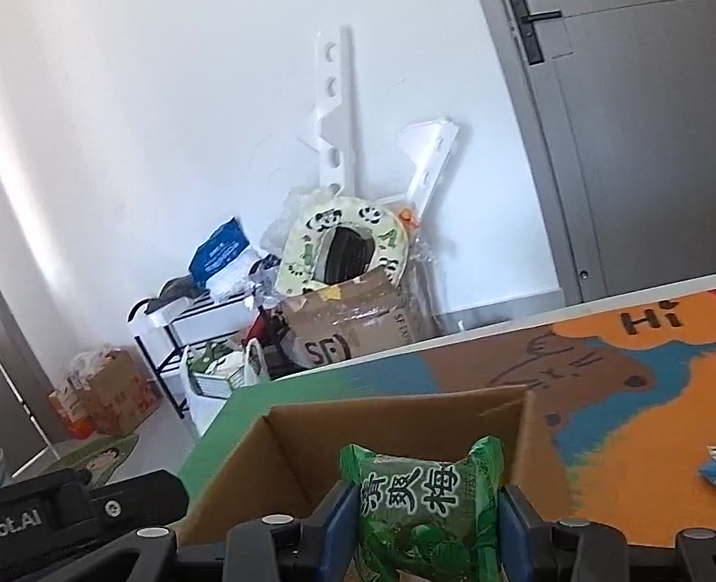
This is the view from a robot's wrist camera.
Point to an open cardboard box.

(394, 425)

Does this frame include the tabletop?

Yes.

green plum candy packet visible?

Yes.

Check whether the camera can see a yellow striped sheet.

No.

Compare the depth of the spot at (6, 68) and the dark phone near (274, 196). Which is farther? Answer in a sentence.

I don't see a dark phone.

